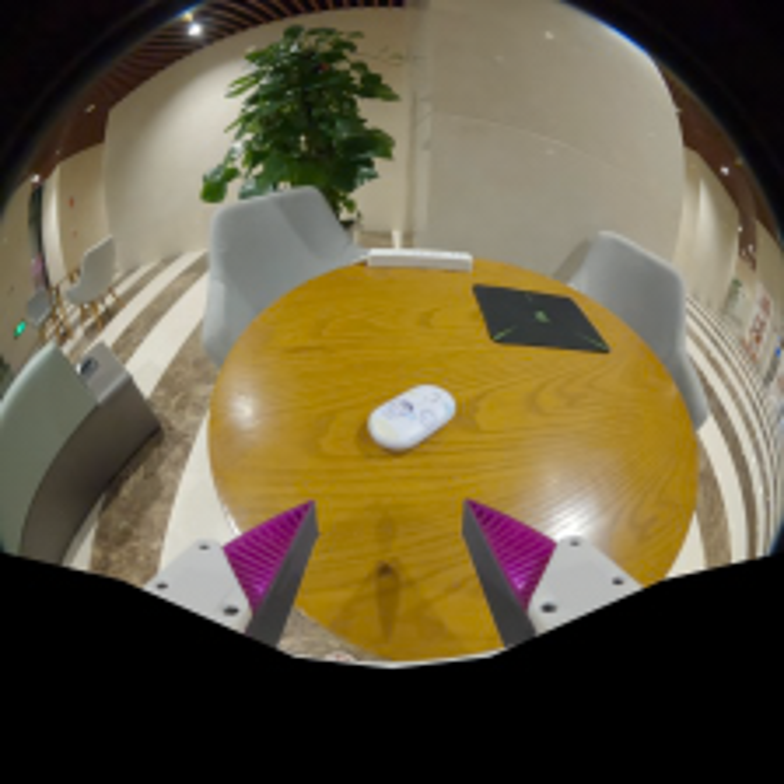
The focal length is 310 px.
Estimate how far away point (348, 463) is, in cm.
30.3
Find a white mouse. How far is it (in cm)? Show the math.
Pixel: (400, 421)
Opposite edges: (403, 398), (423, 438)
Size in pixels = sqrt((423 - 403)^2 + (438 - 398)^2) = 45 px
True size: about 5.0 cm
Depth = focal length * true size / size in pixels = 310 * 5.0 / 45 = 34.4 cm
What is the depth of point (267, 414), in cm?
34.5
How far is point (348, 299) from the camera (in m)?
0.541
